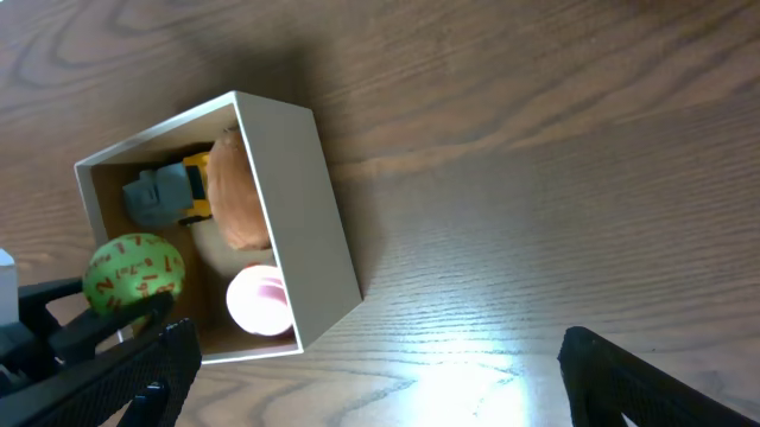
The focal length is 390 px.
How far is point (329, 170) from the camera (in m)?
0.358
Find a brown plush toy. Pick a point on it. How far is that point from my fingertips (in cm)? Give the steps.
Where the fingertips would meet: pixel (375, 353), depth ≈ 9.5 cm
Brown plush toy: pixel (233, 195), depth ≈ 29.3 cm
Ahead = object depth - fingertip depth = 29.3 - 9.5 = 19.8 cm
Right of the fingertips ≈ -10.9 cm
Down from the fingertips ≈ -4.8 cm
Distance = sqrt(ahead^2 + right^2 + down^2) = sqrt(19.8^2 + (-10.9)^2 + (-4.8)^2) = 23.1 cm
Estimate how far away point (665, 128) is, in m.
0.261
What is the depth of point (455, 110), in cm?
31.1
